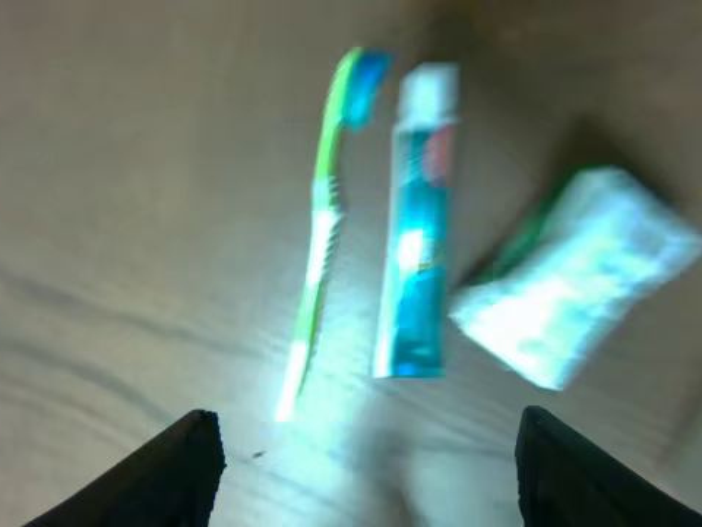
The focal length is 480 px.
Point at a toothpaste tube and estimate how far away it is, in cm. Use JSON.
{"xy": [421, 138], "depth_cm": 19.0}
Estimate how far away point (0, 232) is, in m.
0.254
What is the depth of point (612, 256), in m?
0.181
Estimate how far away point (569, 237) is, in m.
0.184
